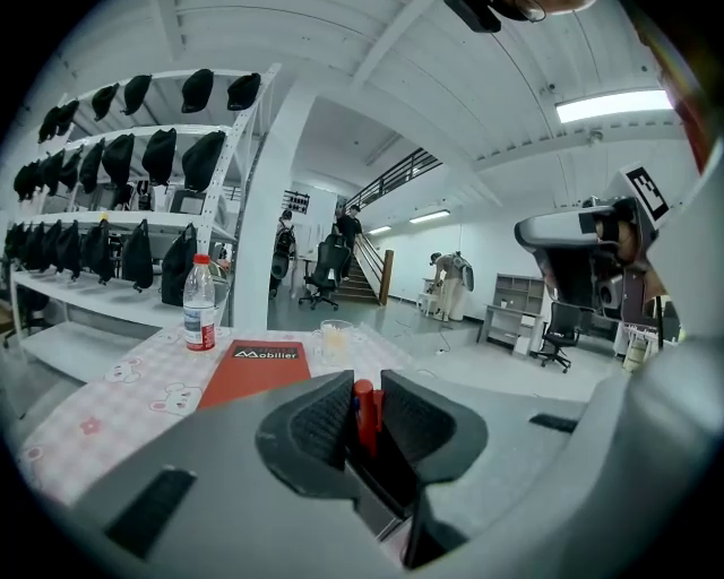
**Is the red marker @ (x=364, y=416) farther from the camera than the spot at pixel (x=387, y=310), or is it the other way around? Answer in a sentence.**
Of the red marker @ (x=364, y=416) and the spot at pixel (x=387, y=310), the one with the larger depth is the spot at pixel (x=387, y=310).

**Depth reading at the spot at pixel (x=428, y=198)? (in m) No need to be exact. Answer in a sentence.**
From where the picture was taken, the spot at pixel (x=428, y=198) is about 3.3 metres away.

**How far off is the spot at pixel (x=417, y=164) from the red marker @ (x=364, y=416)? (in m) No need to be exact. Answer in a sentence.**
The vector from the red marker @ (x=364, y=416) to the spot at pixel (x=417, y=164) has a length of 4.5 metres.

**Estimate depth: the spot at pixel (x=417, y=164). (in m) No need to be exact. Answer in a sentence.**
The range from the camera to the spot at pixel (x=417, y=164) is 3.3 metres.

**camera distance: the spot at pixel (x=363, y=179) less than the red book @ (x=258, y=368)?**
No

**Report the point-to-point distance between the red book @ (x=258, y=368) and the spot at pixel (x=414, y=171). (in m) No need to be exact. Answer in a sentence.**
The direct distance between the red book @ (x=258, y=368) and the spot at pixel (x=414, y=171) works out to 4.6 metres.

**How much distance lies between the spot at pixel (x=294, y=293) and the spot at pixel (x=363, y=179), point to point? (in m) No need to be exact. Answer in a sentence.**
The actual distance between the spot at pixel (x=294, y=293) and the spot at pixel (x=363, y=179) is close to 5.5 metres.

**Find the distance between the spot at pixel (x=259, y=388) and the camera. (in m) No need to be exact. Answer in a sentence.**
From the lens, the spot at pixel (x=259, y=388) is about 0.2 metres away.

